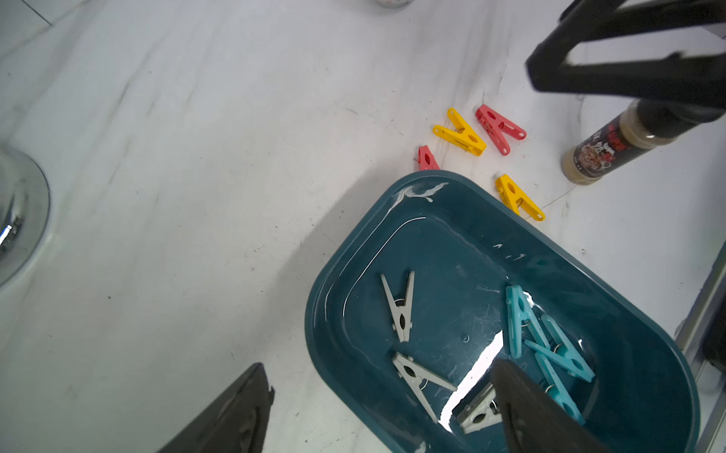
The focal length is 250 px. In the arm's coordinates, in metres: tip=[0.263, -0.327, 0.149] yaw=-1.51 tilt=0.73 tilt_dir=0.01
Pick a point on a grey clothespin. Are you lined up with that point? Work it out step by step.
Grey clothespin: pixel (477, 412)
Spot straight below the gripper: (365, 330)
Offset right in the picture ≈ 0.087 m
Offset up in the picture ≈ -0.057 m
Picture right, in the arm's axes = (cos(yaw), sin(yaw)) = (cos(-1.51), sin(-1.51)) = (0.061, -0.998)
Picture up, in the arm's axes = (-sin(yaw), cos(yaw)) = (0.998, 0.061)
Move = offset right * picture right + offset up * picture up = 0.087 * (0.061, -0.998) + (-0.057) * (0.998, 0.061) = (-0.052, -0.090) m
New position = tip + move = (0.263, -0.327) + (-0.052, -0.090) = (0.211, -0.417) m
Distance to move = sqrt((-0.052)^2 + (-0.090)^2) = 0.104 m
Lined up (within 0.02 m)? 0.104 >= 0.02, so no
